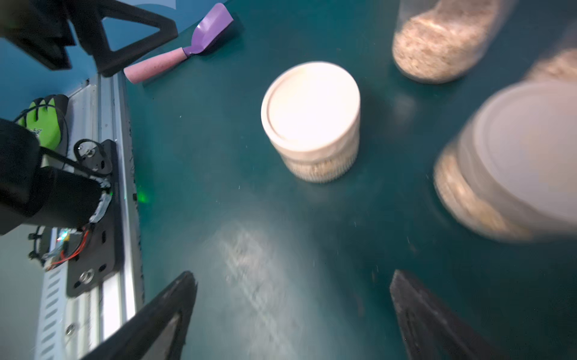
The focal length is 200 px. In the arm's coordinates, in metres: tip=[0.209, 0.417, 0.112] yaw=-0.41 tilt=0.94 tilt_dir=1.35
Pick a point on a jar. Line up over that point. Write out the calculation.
Jar: pixel (505, 171)
Where the gripper would land: (317, 279)
Gap right in the picture ≈ 0.116 m
Gap up in the picture ≈ 0.052 m
Picture right, in the arm's axes = (cos(yaw), sin(yaw)) = (cos(-0.41), sin(-0.41)) = (0.917, -0.399)
Picture up, in the arm's axes = (-sin(yaw), cos(yaw)) = (0.399, 0.917)
Move = gap right × picture right + gap up × picture up = 0.116 × (0.917, -0.399) + 0.052 × (0.399, 0.917) = (0.127, 0.001) m
Target = tip + move = (0.209, 0.417) + (0.127, 0.001) = (0.336, 0.418) m
Distance to move = √(0.127² + 0.001²) = 0.127 m
Lined up to begin with (within 0.02 m)? 0.127 ≥ 0.02, so no
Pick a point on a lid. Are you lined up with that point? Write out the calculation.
Lid: pixel (311, 103)
Where the gripper would land: (317, 279)
Gap right in the picture ≈ 0.011 m (measured parallel to the ground, though from here the point appears left of the landing spot)
Gap up in the picture ≈ 0.120 m
Picture right, in the arm's axes = (cos(yaw), sin(yaw)) = (cos(-0.41), sin(-0.41)) = (0.917, -0.399)
Picture up, in the arm's axes = (-sin(yaw), cos(yaw)) = (0.399, 0.917)
Move = gap right × picture right + gap up × picture up = 0.011 × (0.917, -0.399) + 0.120 × (0.399, 0.917) = (0.058, 0.106) m
Target = tip + move = (0.209, 0.417) + (0.058, 0.106) = (0.267, 0.523) m
Distance to move = √(0.058² + 0.106²) = 0.121 m
Lined up (within 0.02 m)? 0.121 ≥ 0.02, so no
